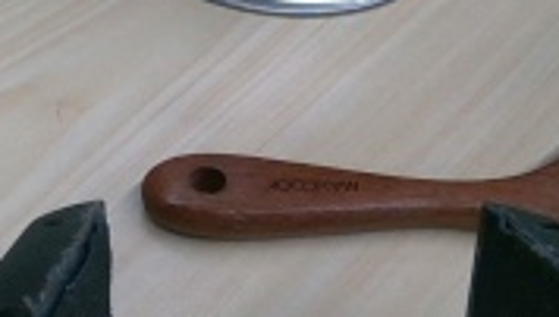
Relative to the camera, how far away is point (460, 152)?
224 mm

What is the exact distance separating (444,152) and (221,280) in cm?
8.6

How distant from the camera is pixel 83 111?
0.209 m

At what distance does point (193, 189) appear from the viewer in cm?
18.4

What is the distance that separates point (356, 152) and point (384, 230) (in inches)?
1.12

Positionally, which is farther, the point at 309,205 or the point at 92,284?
the point at 309,205

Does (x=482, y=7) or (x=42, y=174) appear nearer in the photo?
(x=42, y=174)

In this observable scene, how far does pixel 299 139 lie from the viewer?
21.6 cm

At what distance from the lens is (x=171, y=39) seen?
23.2 centimetres

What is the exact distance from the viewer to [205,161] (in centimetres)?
18.9

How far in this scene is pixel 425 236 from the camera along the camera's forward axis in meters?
0.203

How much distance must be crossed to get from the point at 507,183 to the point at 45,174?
0.438ft

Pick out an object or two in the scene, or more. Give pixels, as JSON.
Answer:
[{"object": "wooden spoon", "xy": [510, 193]}]

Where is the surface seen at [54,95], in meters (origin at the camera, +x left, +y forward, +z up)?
(0.070, 0.210, 0.019)

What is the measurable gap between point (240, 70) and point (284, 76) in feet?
0.048

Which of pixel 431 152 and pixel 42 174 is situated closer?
pixel 42 174

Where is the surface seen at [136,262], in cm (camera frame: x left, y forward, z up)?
(3.9, 18.2, -2.8)

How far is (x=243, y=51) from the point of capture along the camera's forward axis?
23.4 cm
